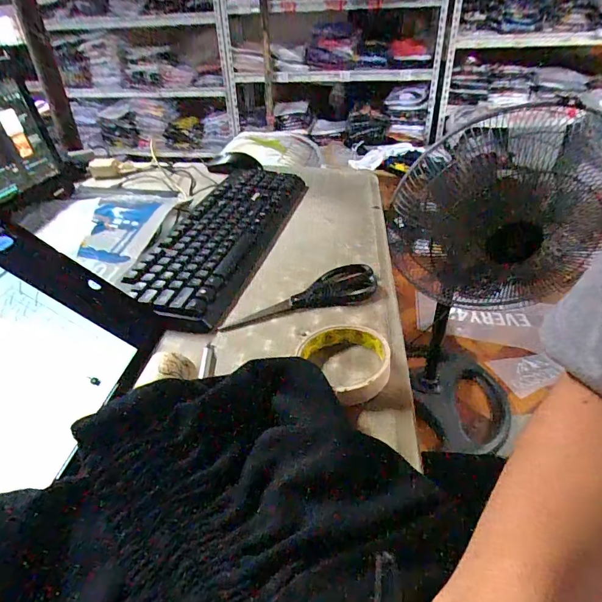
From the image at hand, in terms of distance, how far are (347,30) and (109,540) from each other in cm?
270.9

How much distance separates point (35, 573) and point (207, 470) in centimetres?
9.5

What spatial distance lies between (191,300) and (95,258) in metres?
0.195

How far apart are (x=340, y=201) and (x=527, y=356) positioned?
3.781ft

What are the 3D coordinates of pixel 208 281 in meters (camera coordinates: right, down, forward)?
(-0.109, -0.023, 0.477)

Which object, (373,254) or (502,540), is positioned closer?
(502,540)

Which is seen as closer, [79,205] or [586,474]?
[586,474]

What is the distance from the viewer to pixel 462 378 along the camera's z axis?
1379 millimetres

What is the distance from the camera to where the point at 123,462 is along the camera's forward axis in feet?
0.814

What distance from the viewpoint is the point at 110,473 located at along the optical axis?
24.3cm

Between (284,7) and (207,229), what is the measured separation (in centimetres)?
212.8

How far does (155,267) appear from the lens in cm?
50.1

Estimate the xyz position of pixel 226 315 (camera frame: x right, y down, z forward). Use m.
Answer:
(-0.082, 0.016, 0.449)

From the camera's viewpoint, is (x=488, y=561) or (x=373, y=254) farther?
(x=373, y=254)

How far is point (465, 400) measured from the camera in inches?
51.49

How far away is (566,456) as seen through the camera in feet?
0.792

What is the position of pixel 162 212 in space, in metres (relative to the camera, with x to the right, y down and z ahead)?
(-0.211, -0.135, 0.622)

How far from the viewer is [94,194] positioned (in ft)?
2.444

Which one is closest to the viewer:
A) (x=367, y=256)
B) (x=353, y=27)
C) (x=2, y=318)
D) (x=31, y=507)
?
(x=31, y=507)

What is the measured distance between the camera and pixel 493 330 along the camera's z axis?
5.460ft

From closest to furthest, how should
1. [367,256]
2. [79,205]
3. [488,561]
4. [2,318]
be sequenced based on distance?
[488,561] < [2,318] < [367,256] < [79,205]

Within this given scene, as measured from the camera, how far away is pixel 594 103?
2.204 m

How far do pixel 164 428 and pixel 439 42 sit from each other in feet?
8.957
